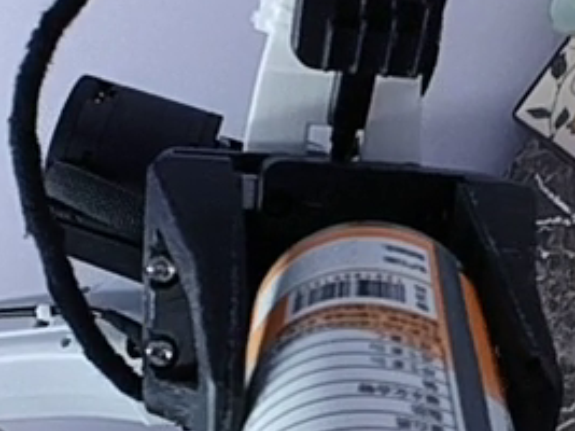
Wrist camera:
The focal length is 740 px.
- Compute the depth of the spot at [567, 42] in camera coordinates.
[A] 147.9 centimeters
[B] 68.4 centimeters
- B
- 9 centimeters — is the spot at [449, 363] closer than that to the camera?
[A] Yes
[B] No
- B
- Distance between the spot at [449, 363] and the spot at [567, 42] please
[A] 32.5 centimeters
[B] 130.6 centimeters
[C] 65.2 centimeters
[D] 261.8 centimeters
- C
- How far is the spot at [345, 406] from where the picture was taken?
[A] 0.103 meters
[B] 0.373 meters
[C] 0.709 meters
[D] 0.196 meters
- A
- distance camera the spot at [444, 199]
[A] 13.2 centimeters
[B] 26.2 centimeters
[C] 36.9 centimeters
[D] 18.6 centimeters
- D
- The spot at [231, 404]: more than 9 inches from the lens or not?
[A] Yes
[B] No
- B
